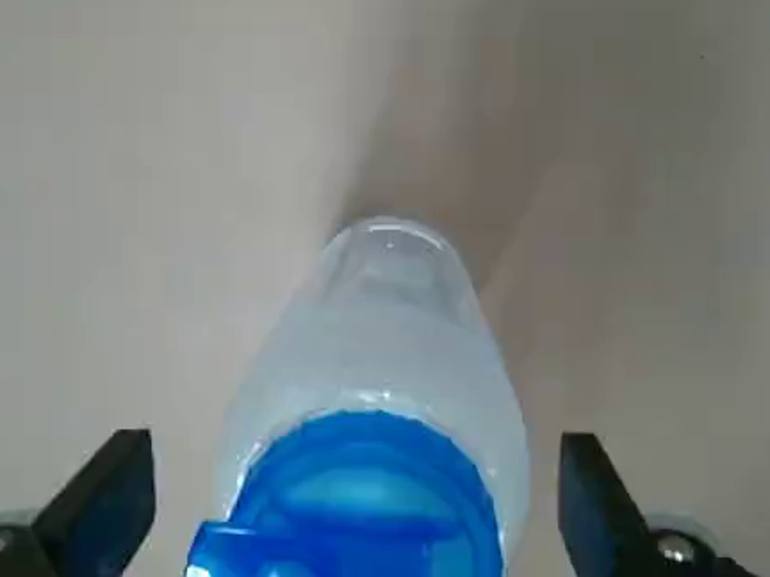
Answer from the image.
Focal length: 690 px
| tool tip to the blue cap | 0.9 in |
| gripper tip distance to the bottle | 0.5 in |
